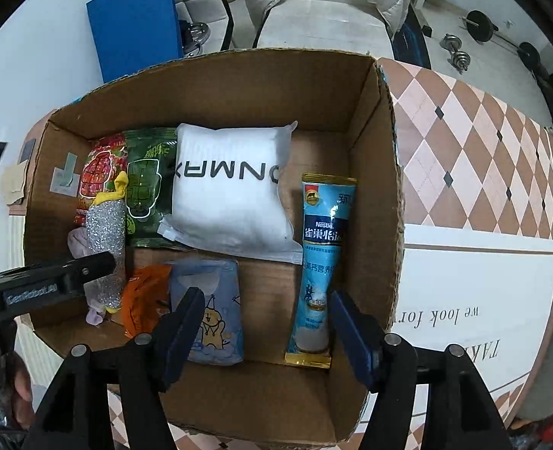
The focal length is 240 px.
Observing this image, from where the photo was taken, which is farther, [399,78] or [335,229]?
[399,78]

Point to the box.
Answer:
(379, 131)

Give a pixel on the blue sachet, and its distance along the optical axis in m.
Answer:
(320, 262), 0.178 m

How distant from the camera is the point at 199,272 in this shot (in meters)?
0.194

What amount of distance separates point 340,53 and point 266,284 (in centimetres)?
19.8

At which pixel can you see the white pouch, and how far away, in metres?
[230,189], 0.166 metres

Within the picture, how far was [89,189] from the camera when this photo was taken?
0.673 ft

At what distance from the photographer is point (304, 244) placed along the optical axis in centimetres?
19.0

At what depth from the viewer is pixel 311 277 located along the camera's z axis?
0.596 feet

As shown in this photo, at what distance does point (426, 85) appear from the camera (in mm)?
210

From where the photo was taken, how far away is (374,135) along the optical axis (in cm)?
13.6

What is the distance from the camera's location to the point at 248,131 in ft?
0.573

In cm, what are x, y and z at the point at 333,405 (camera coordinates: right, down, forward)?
(4.7, 14.2, 14.2)

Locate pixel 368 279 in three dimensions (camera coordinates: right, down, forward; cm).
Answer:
(5.8, 3.4, 13.9)

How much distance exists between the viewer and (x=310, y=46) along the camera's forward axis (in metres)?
0.537

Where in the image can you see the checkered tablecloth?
[479, 154]

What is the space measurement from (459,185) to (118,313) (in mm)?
433

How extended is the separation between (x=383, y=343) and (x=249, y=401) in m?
0.134

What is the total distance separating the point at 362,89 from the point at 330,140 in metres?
0.071

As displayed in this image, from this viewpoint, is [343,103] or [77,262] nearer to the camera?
[77,262]

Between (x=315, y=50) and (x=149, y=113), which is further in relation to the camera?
(x=149, y=113)
